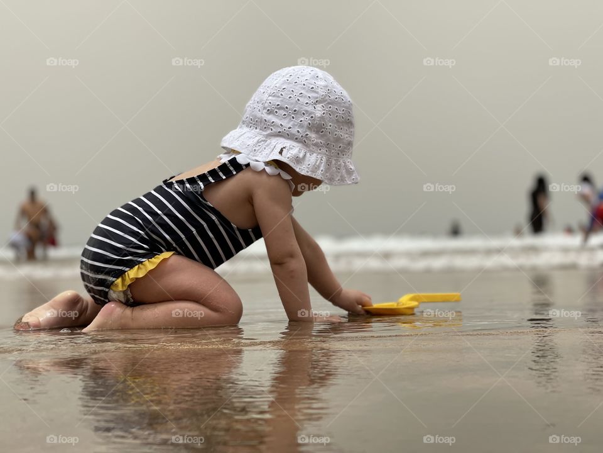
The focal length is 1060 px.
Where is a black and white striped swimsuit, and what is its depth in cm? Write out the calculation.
Pixel: (164, 231)
Endpoints: (80, 264), (248, 165)
Apparent size = sqrt((248 - 80)^2 + (264 - 165)^2) = 195 px
Actual size ≈ 30.4 cm
Depth = focal length * actual size / apparent size = 1060 * 30.4 / 195 = 165.3 cm
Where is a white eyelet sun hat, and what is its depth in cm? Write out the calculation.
Pixel: (299, 125)
Endpoints: (248, 102), (351, 148)
Apparent size = sqrt((351 - 248)^2 + (148 - 102)^2) = 113 px
Actual size ≈ 17.7 cm
Depth = focal length * actual size / apparent size = 1060 * 17.7 / 113 = 166.0 cm
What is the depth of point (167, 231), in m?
1.638
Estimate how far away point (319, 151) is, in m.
1.674
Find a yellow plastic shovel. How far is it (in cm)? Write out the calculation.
Pixel: (411, 302)
Endpoints: (367, 311), (459, 294)
Apparent size = sqrt((459 - 367)^2 + (311 - 294)^2) = 94 px
Actual size ≈ 16.1 cm
Depth = focal length * actual size / apparent size = 1060 * 16.1 / 94 = 181.6 cm
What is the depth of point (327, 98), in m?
1.676
